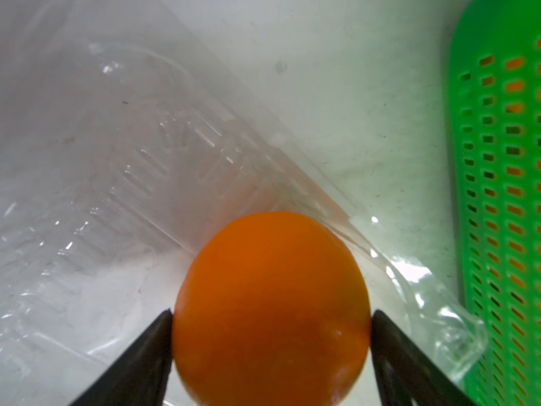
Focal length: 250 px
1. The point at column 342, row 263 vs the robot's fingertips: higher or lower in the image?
In the image, the point at column 342, row 263 appears higher than the robot's fingertips.
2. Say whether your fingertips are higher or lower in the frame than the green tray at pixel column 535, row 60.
In the frame, the fingertips appear lower than the green tray at pixel column 535, row 60.
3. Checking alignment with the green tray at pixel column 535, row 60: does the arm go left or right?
Easy: right.
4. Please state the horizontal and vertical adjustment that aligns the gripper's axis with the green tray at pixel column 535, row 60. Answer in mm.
It's 84 mm to the right and 85 mm up.
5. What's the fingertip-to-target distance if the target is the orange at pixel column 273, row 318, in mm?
approx 20 mm
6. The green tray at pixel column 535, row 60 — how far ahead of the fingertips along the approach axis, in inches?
0.9 in in the pointing direction.
